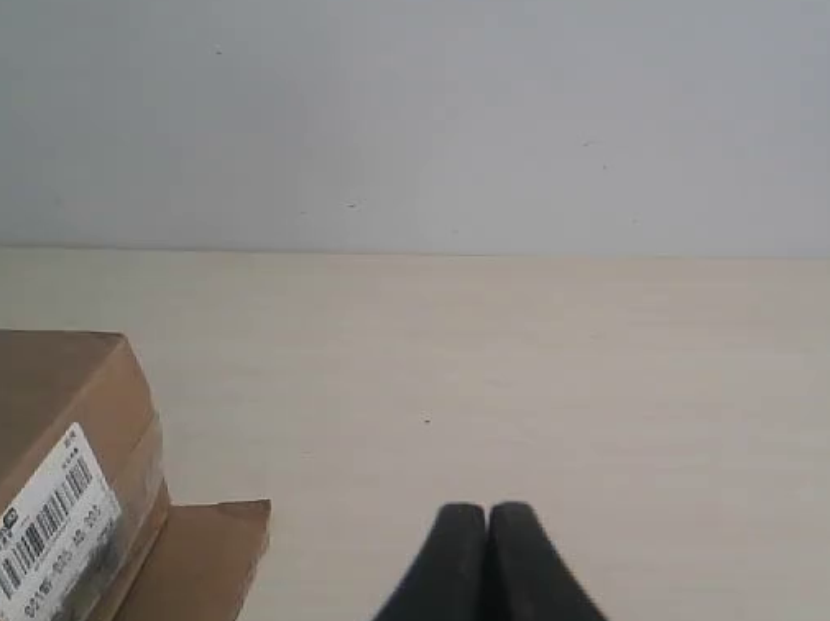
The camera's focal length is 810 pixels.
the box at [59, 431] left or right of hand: left
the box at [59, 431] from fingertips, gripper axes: left 15.7 cm, then down 6.8 cm, then forward 17.7 cm
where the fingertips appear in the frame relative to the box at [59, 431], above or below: below
